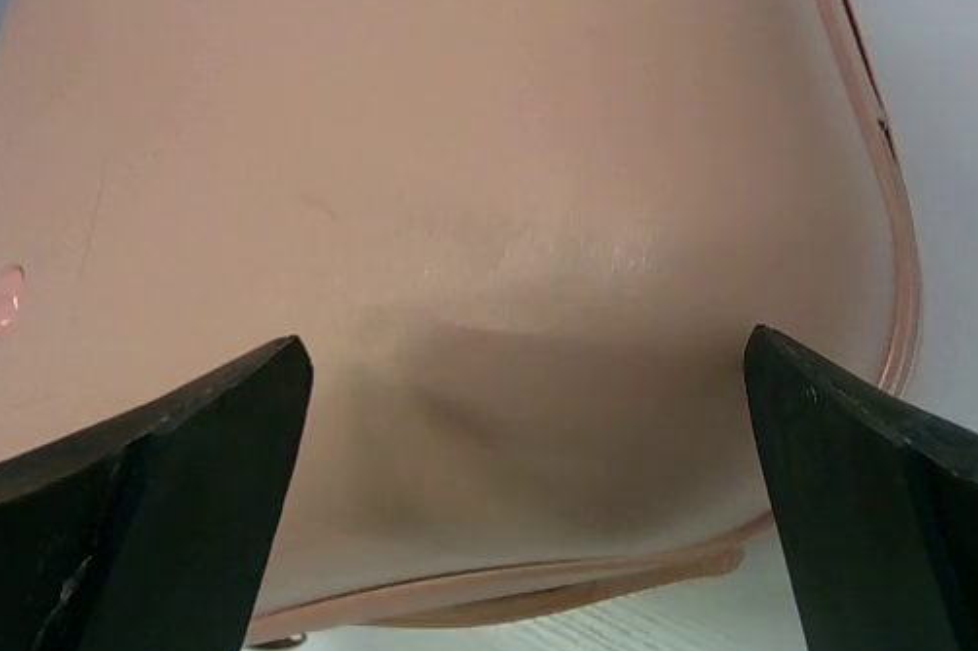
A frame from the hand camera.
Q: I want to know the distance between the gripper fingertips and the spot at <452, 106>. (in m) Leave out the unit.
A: 0.071
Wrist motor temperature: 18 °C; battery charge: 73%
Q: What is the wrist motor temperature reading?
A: 18 °C
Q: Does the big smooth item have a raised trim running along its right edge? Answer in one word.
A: Yes
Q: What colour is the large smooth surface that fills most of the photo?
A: It is a pinkish beige.
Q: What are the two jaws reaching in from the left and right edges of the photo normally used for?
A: They are used for gripping and holding objects.
